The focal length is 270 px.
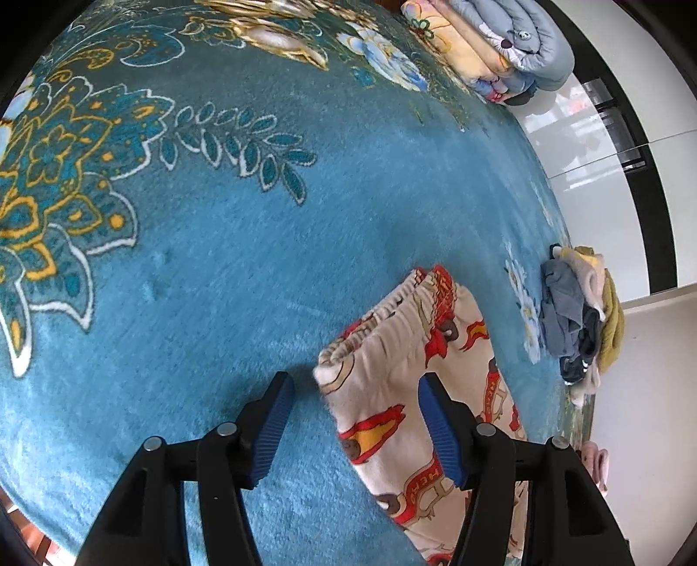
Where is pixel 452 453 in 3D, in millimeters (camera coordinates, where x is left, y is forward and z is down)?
(-31, 70, 46)

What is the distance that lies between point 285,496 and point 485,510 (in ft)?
0.329

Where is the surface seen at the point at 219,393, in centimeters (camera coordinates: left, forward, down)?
(5.7, 9.9, 3.7)

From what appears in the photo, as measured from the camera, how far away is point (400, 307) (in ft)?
0.475

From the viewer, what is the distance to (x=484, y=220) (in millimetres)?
309

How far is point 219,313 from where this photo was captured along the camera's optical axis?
4.18 inches

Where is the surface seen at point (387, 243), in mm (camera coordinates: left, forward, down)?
(-24, 180, -43)

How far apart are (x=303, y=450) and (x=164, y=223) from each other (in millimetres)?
126

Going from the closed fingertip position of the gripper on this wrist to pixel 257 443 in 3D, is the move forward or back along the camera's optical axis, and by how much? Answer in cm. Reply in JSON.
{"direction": "back", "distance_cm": 6.1}

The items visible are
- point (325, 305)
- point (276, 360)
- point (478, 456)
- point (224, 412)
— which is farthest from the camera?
point (325, 305)

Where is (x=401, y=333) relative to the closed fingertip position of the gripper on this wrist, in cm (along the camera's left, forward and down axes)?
(-2.6, 0.8, -2.0)

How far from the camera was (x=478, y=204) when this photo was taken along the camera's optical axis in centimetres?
31.1

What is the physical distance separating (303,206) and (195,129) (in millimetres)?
83

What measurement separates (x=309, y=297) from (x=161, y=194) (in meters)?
0.093

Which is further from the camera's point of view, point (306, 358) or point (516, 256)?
point (516, 256)

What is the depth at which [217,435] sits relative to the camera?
0.222 ft

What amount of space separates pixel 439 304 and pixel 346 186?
3.96 inches

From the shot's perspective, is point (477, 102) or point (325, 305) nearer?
point (325, 305)

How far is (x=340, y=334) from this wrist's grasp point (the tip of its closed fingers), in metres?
0.023

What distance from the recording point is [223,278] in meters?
0.110

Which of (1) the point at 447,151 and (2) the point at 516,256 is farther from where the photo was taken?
(2) the point at 516,256

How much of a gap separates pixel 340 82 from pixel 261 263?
218 millimetres

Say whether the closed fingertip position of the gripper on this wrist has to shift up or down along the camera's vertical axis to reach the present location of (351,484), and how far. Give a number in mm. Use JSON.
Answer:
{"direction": "down", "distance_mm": 66}

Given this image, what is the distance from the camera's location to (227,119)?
4.76 inches

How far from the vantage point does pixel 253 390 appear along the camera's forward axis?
0.356 ft

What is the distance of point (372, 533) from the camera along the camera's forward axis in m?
0.125

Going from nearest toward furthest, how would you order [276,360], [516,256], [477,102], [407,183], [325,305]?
[276,360], [325,305], [407,183], [516,256], [477,102]
